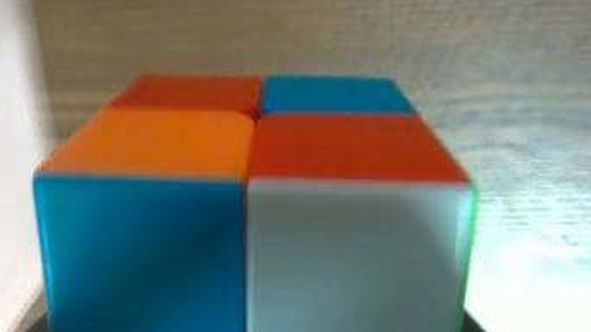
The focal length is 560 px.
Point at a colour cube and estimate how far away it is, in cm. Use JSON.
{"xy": [256, 202], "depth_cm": 6.4}
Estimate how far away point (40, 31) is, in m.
0.209
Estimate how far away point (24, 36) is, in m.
0.206
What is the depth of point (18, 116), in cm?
19.8
